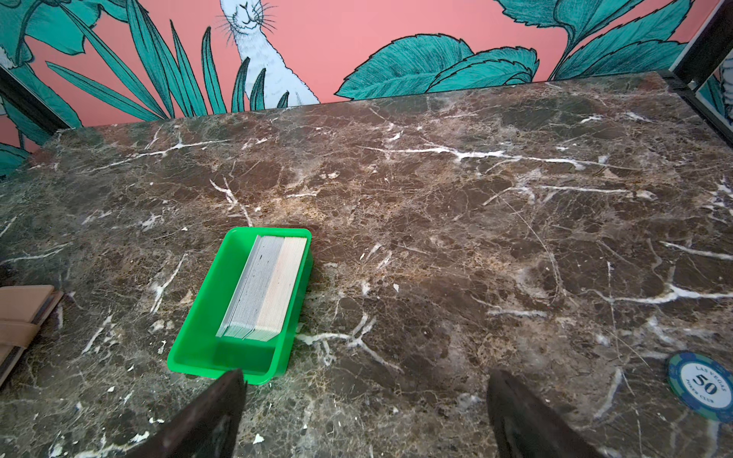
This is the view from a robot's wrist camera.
Current distance from fingertips to the credit cards near (265, 289) (cm)? Leave out the unit. 16
